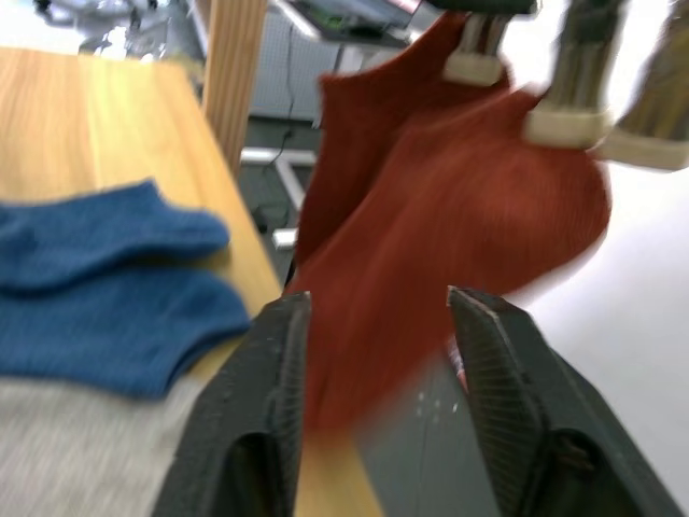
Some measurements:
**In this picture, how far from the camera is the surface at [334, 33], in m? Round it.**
0.92m

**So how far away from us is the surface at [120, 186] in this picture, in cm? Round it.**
30cm

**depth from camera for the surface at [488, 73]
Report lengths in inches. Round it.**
7in

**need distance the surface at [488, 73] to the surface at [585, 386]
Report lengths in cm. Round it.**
15cm

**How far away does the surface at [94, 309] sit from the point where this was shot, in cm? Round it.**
23cm

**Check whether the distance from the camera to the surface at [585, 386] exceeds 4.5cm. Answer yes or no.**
Yes

